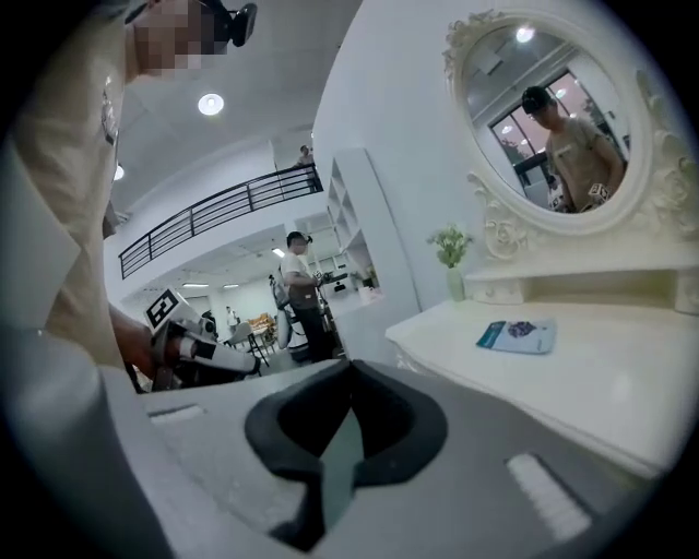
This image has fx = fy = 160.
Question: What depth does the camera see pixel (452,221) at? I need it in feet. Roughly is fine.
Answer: About 2 ft

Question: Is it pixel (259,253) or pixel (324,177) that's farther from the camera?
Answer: Pixel (259,253)

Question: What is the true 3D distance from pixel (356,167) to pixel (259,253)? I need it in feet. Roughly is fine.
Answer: About 13 ft

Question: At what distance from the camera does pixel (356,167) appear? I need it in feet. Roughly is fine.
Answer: About 4 ft

